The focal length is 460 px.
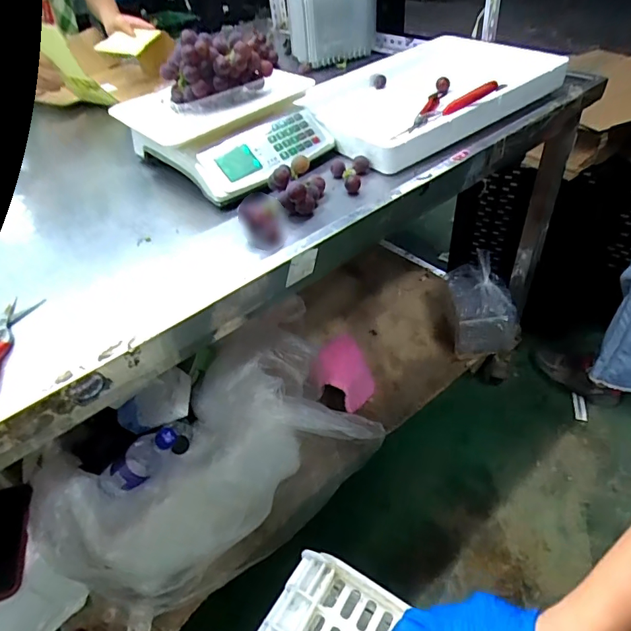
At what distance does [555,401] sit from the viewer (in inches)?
52.41

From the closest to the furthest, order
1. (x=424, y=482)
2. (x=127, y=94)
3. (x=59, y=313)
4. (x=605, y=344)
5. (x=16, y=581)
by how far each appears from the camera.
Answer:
(x=59, y=313) → (x=16, y=581) → (x=605, y=344) → (x=424, y=482) → (x=127, y=94)

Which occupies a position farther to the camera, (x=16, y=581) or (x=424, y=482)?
(x=424, y=482)

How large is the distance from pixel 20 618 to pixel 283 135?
2.872 feet

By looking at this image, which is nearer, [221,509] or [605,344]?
[221,509]

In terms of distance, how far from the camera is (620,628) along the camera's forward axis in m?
0.291

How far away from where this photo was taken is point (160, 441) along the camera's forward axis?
0.721 m

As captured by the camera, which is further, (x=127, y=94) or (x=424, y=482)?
(x=127, y=94)

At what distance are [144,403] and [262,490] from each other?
0.263 meters

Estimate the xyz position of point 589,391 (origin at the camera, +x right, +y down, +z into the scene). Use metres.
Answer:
(0.753, 0.208, 1.267)

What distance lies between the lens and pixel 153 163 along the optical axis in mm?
823

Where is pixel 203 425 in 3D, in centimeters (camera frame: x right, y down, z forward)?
(-21.8, 21.4, 89.8)

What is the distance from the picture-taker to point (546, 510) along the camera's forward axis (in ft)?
3.638

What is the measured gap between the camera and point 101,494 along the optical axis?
31.61 inches

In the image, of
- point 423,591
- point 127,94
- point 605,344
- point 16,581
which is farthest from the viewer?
point 127,94

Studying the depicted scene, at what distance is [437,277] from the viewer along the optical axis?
4.583 feet

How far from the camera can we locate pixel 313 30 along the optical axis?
1.207 meters

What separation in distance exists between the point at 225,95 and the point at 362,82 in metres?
0.340

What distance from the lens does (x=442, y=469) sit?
1.282 meters

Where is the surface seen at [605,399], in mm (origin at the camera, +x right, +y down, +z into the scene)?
(780, 226, 1240)

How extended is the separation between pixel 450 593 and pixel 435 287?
79.6 centimetres

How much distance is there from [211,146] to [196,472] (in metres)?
0.525

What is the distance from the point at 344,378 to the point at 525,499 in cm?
55.7
